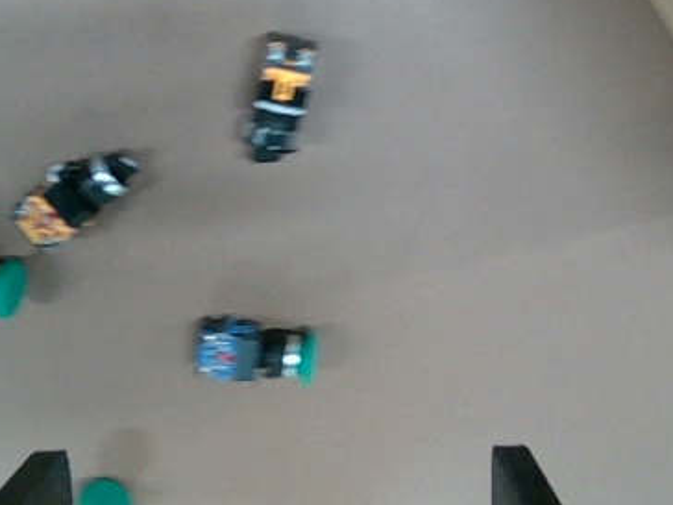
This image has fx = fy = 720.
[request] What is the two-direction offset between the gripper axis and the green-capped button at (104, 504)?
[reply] The gripper should go 148 mm left and 198 mm down.
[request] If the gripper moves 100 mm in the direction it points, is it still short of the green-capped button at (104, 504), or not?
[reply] Yep
